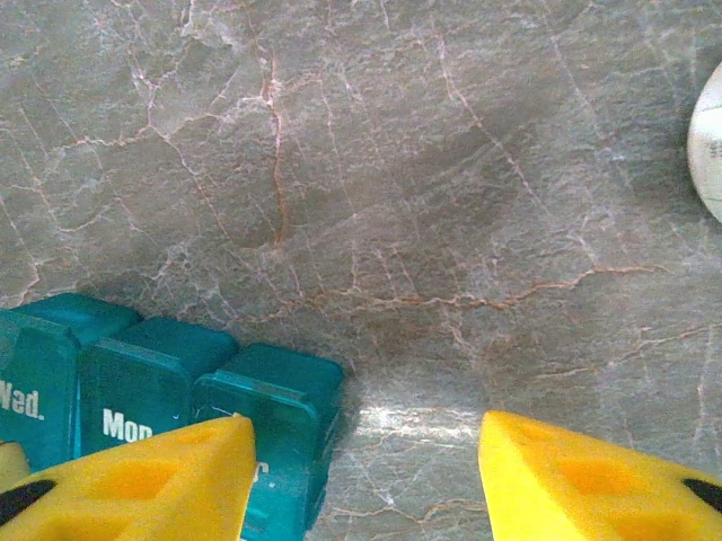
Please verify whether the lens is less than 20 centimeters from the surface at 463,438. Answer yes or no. Yes.
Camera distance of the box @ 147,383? 9.5 centimeters.
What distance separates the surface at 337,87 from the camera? 9.5 centimeters.
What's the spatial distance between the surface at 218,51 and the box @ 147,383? 7.6 centimeters.
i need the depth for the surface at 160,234 11.3 centimeters.
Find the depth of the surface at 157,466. 7.0 centimeters.
